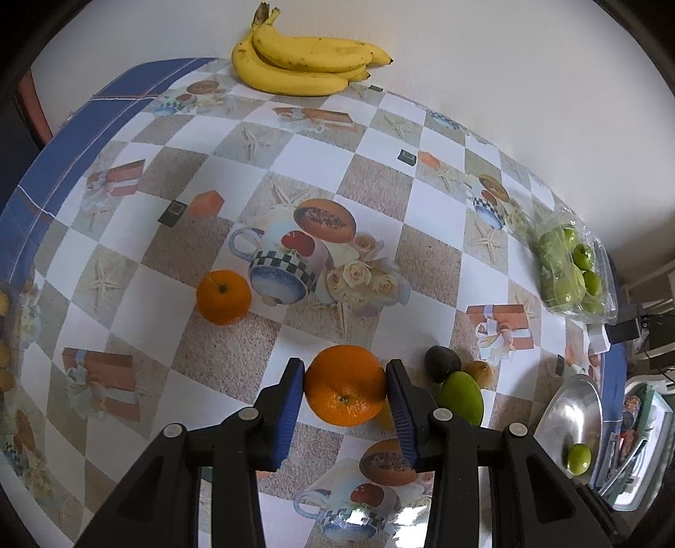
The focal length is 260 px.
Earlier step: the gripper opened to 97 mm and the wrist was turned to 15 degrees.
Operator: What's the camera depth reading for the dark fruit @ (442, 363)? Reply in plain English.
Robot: About 175 mm.
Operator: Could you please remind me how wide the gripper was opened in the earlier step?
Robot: The gripper was opened to 97 mm.
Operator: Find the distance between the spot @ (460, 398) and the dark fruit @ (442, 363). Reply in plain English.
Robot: Straight line: 30 mm.
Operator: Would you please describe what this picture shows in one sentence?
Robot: A black two-fingered gripper is positioned around an orange fruit above a table with a checked, printed cloth, with bananas, other fruit, a clear plastic bag of green fruit and a metal bowl also in view.
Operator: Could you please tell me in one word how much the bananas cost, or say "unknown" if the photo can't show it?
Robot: Unknown
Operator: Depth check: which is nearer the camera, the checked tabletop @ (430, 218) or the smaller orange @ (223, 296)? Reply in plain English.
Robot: The smaller orange is closer to the camera.
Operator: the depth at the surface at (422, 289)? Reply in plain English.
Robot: About 213 mm.
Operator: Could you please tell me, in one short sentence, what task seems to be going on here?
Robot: The gripper seems to be picking up or placing a piece of fruit on the table.
